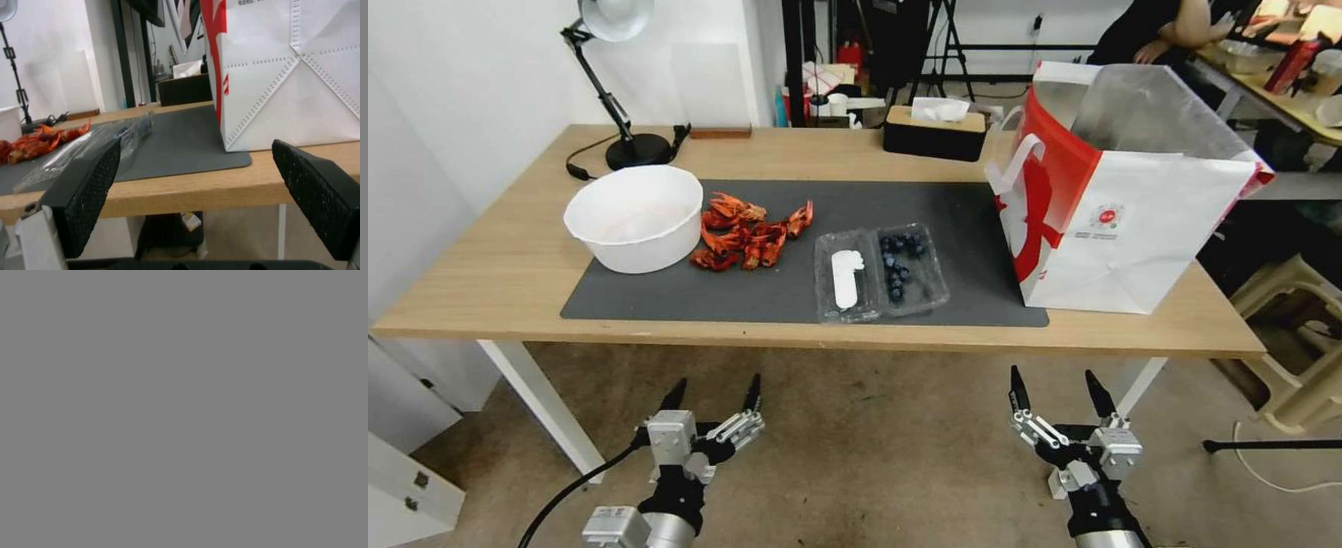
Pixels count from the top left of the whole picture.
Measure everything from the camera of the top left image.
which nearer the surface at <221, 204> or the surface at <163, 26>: The surface at <221, 204>
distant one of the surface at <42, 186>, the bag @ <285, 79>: The surface at <42, 186>
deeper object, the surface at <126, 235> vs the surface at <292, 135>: The surface at <126, 235>
